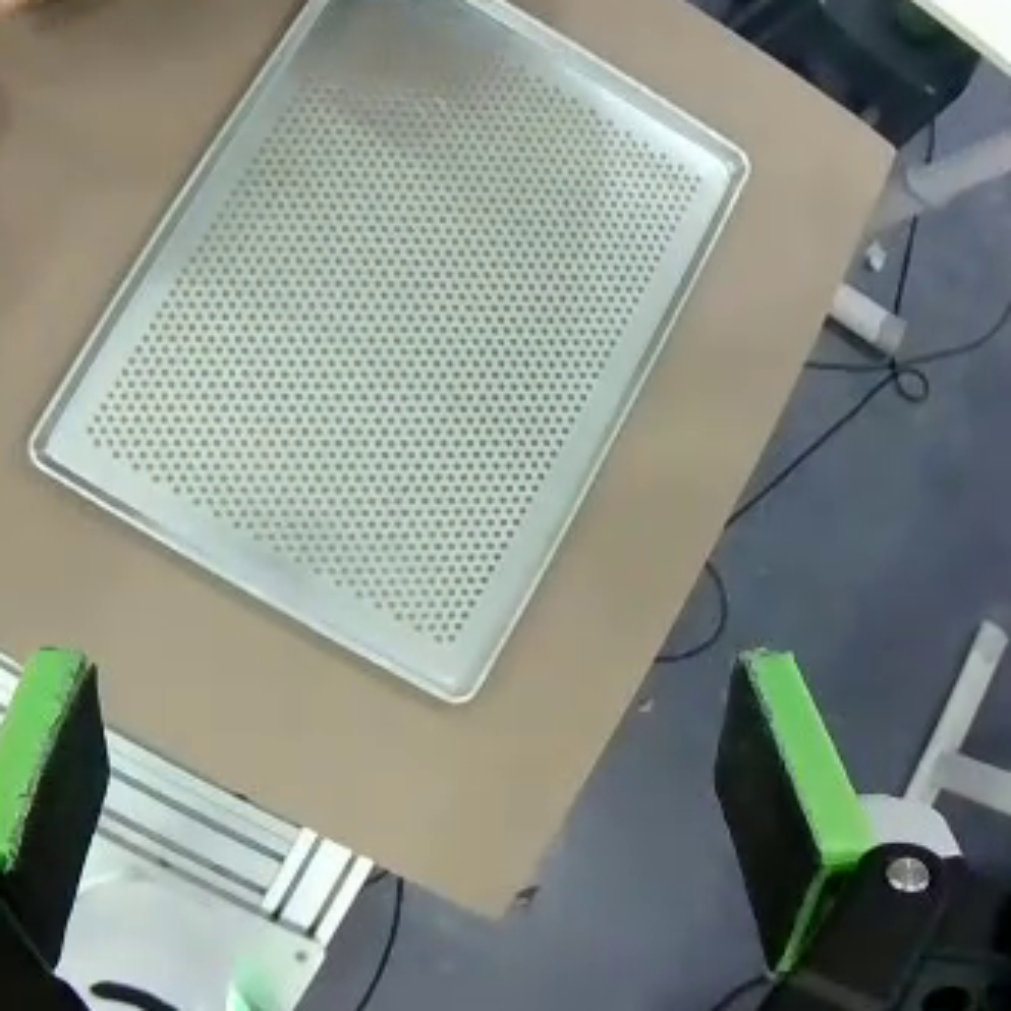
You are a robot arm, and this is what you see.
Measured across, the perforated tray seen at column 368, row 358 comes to 306 mm.
